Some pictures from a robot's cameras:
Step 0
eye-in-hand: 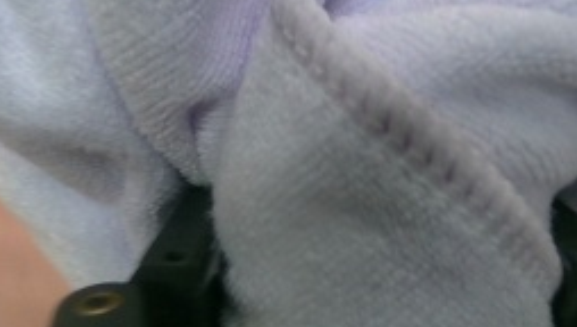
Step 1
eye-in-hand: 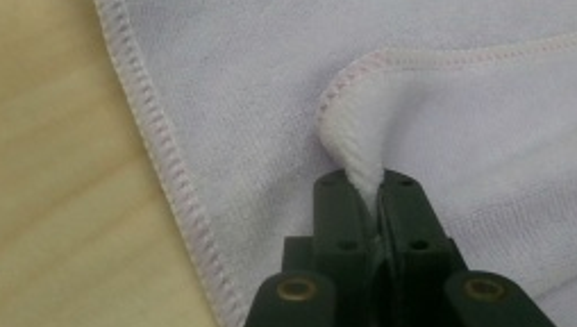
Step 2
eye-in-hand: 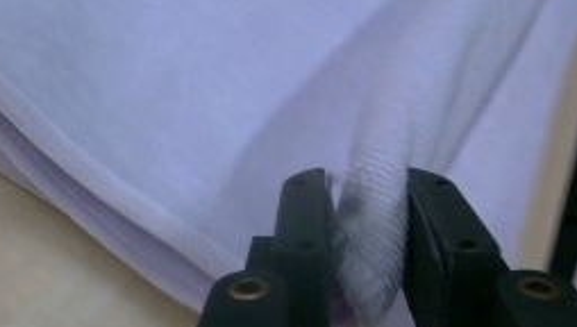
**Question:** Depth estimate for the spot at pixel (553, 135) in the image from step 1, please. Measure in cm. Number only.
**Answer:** 13.6

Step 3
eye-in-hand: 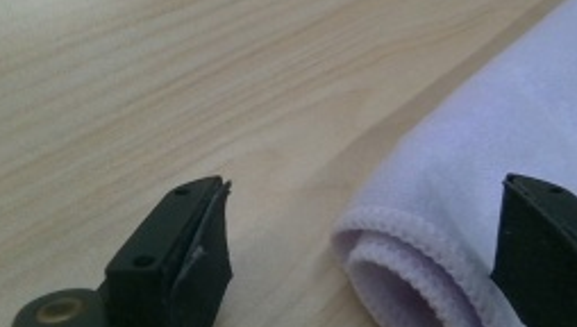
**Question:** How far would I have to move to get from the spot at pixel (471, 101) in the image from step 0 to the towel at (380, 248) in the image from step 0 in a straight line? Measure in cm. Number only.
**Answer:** 2.4

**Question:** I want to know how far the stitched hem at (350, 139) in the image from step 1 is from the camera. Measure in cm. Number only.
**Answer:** 10.6

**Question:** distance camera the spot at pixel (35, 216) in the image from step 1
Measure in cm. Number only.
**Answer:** 11.2

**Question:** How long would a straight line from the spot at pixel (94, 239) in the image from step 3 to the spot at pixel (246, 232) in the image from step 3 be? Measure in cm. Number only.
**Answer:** 3.7

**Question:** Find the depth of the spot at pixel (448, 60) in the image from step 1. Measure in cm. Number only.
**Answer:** 13.8

